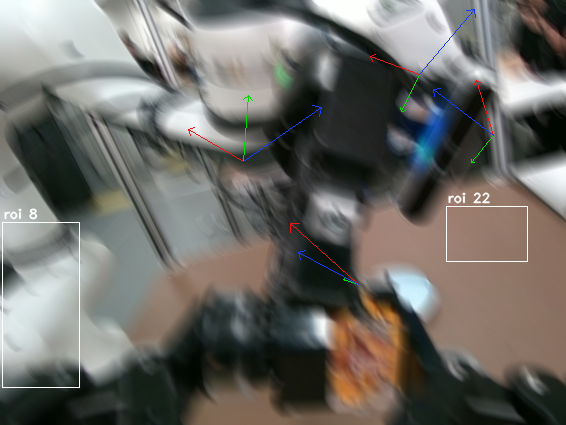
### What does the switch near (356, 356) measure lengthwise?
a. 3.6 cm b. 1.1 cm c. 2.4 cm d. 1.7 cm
a

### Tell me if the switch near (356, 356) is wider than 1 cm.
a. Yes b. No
a

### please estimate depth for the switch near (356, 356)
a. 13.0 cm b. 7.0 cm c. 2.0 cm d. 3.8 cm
a

